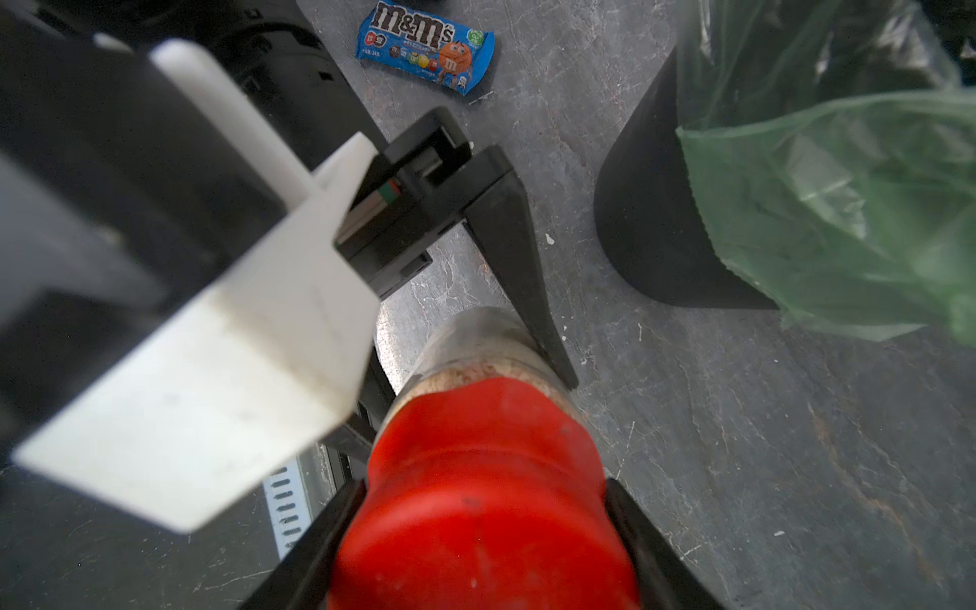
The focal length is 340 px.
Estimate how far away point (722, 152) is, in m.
0.122
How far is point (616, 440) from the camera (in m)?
0.316
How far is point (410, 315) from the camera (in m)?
0.331
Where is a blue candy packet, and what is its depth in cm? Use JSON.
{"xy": [424, 50], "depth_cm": 32.2}
